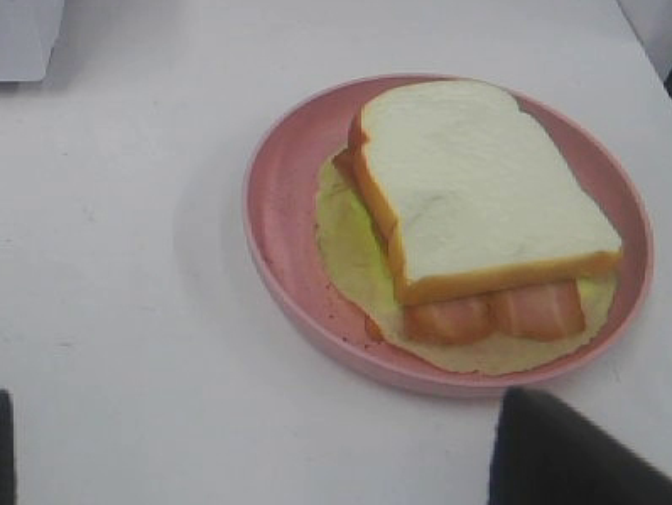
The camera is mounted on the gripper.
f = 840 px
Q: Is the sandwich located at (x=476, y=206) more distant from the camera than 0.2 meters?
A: Yes.
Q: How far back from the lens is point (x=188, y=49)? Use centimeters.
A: 55.1 centimeters.
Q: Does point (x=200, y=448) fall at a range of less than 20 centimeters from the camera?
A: No.
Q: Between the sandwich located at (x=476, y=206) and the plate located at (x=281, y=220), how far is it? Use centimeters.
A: 10.4 centimeters.
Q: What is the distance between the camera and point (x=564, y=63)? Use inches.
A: 22.7 inches.
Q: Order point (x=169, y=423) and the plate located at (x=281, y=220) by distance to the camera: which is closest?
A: Point (x=169, y=423).
